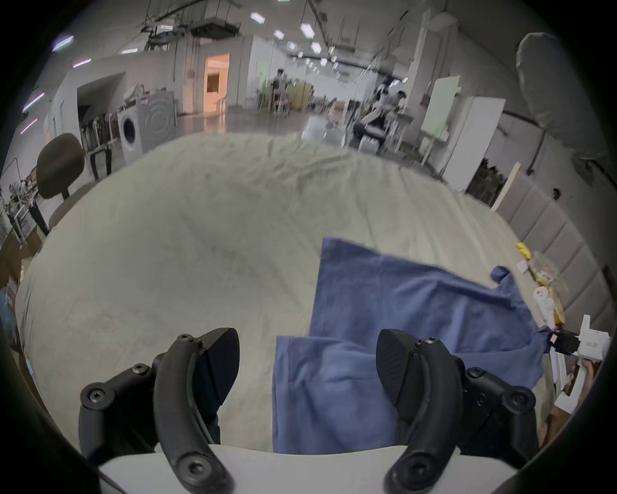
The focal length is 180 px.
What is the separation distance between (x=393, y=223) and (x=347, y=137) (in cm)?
385.3

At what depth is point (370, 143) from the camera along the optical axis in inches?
107.90

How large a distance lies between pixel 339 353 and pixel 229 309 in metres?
0.13

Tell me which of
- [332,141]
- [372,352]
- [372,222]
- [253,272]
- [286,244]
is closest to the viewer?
[372,352]

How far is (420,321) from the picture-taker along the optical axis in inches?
8.17

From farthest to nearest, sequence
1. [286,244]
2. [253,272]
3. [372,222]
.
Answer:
[372,222] → [286,244] → [253,272]

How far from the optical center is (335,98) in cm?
498.4

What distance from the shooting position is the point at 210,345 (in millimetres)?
71

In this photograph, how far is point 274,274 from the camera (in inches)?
9.17

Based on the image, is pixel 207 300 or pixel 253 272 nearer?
pixel 207 300

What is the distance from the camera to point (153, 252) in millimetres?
218

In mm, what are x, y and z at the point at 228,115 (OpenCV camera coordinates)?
(-2374, -3910, 4149)

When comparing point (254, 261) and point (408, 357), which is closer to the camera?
point (408, 357)

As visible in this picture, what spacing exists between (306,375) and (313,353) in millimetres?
24

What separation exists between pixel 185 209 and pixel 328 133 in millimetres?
4112

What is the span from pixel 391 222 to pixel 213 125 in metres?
4.51

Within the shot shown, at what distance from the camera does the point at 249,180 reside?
39.3cm

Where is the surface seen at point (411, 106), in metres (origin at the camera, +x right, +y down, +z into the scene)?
(2.859, -3.958, 3.583)

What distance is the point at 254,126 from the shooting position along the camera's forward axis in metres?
3.19

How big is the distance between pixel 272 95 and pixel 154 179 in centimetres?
584.5

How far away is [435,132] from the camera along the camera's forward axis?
252.8 centimetres

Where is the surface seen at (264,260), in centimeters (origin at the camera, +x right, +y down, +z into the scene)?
(-6.1, 1.7, 24.7)

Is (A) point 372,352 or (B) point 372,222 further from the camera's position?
(B) point 372,222
